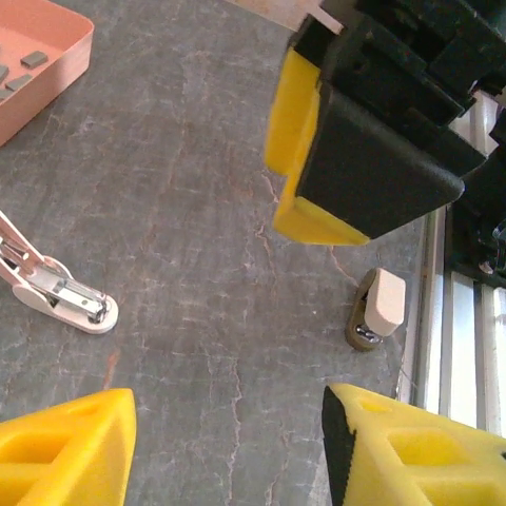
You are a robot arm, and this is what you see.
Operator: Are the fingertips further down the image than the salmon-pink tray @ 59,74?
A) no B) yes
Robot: B
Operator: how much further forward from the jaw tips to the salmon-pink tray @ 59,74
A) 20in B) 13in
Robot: B
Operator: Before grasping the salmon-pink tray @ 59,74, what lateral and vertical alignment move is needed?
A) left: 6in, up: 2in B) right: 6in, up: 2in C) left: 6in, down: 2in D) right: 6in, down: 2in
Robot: A
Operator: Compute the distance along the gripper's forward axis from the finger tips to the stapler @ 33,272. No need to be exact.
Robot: 6in.
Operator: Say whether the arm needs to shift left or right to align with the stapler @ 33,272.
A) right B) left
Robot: B
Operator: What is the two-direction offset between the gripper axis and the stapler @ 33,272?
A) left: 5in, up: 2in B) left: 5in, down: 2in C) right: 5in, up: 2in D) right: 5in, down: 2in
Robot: B
